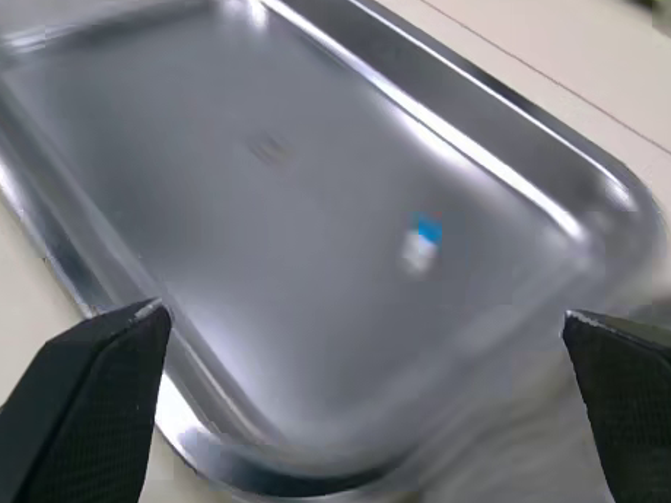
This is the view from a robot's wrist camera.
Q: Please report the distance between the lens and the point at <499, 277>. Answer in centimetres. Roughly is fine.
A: About 22 cm.
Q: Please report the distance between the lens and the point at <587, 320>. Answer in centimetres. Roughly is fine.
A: About 10 cm.
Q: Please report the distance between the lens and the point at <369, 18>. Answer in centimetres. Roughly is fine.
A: About 30 cm.
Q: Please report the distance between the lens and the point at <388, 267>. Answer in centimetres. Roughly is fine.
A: About 22 cm.
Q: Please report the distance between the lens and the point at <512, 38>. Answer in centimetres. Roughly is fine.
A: About 35 cm.
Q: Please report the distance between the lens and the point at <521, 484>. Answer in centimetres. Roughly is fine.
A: About 16 cm.
